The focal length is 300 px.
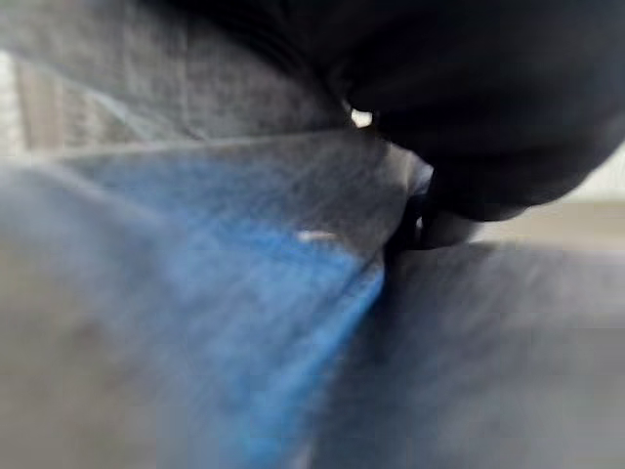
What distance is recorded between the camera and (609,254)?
0.063 m

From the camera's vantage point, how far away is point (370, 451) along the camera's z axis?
0.061m

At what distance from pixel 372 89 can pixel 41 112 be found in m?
0.060

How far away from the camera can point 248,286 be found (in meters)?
0.062

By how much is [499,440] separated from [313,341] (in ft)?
0.126

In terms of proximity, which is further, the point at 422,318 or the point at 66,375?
the point at 422,318

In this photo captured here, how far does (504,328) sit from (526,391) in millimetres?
13

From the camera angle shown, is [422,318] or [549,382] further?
[422,318]

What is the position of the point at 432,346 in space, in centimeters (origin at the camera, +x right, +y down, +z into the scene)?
(2.5, 2.1, 6.8)

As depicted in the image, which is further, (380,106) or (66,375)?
(380,106)

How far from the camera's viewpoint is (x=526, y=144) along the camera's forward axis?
60 millimetres

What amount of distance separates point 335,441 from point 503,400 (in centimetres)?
3.4

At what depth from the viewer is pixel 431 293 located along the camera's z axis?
7.7 cm

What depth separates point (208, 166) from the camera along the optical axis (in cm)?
6.0

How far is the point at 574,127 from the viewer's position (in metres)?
0.056

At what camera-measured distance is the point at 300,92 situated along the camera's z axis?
0.237 feet

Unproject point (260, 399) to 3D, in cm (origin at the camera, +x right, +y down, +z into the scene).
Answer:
(-1.2, 2.9, 6.0)
